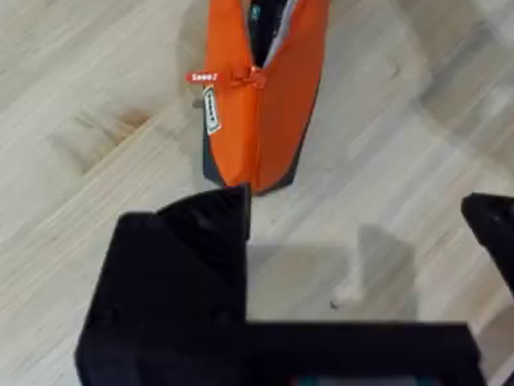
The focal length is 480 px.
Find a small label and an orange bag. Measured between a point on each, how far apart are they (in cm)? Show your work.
Small label: at (210, 104), depth ≈ 38.2 cm
Orange bag: at (269, 4), depth ≈ 41.7 cm
Offset across the image ≈ 10.3 cm
Depth offset = 41.7 - 38.2 = 3.5 cm
Straight-line distance = √(offset across the image² + depth offset²) = √(10.3² + 3.5²) = 10.9 cm
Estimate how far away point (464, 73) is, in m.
0.451
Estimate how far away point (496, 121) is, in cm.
44.1
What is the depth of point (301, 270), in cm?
39.7
